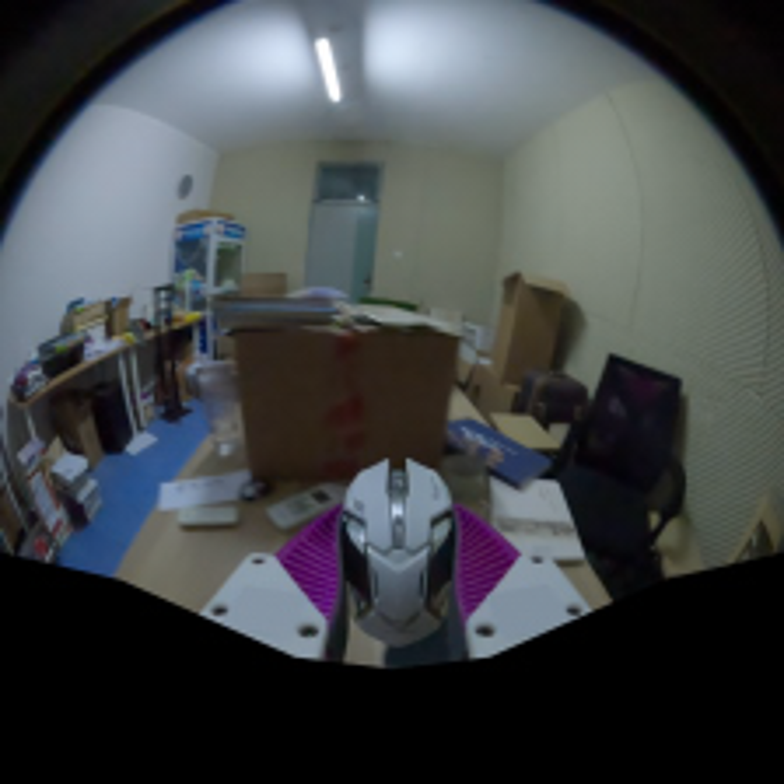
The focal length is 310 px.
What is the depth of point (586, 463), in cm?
121.2
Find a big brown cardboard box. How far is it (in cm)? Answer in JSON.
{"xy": [316, 404], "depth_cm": 53.9}
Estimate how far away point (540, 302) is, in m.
1.94
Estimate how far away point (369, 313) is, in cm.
63.6
